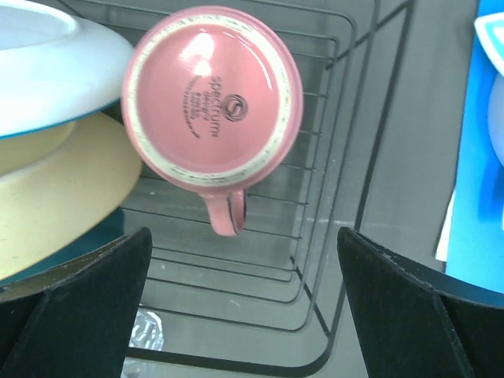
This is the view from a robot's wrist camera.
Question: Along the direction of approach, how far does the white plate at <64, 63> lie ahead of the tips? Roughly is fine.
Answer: 0.07 m.

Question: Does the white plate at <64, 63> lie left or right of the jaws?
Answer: Left.

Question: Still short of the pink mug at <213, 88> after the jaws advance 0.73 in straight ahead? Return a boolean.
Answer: True

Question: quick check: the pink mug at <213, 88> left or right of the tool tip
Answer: Left.

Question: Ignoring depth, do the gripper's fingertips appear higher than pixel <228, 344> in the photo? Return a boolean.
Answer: True.

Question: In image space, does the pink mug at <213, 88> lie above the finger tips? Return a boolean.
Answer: True.

